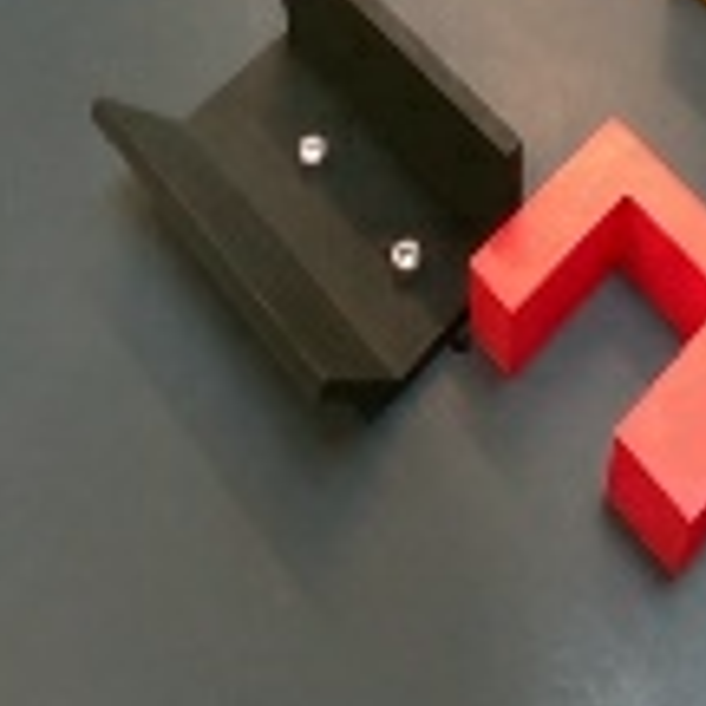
does the fixture at (330,205) exceed 20 cm in distance from the camera
(yes/no)
yes
From the camera, how far is the surface at (539,441)?
roughly 32.6 cm
Say which is more distant from the camera: the surface at (388,683) or the surface at (408,251).
the surface at (408,251)
For the surface at (140,212) and the surface at (232,251), which is farther from the camera?
the surface at (140,212)
